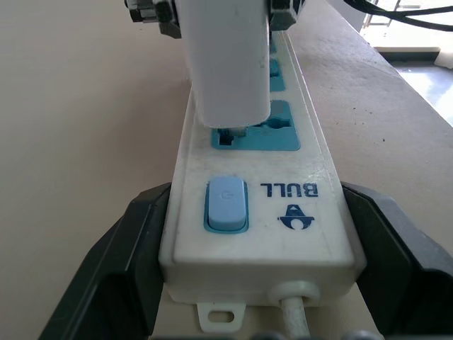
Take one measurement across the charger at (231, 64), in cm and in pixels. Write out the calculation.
Real span ≈ 2.4 cm
Endpoints: (187, 64), (269, 64)
Span in the image = 269 - 187 = 82 px
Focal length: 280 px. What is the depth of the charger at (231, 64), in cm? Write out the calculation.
Distance = focal length × real span / span in the image = 280 × 2.4 / 82 = 8.2 cm
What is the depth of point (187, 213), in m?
0.084
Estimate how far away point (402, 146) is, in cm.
16.0
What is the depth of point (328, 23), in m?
0.283
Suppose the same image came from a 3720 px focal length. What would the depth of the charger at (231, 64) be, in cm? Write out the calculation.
Distance = focal length × real span / span in the image = 3720 × 2.4 / 82 = 108.9 cm
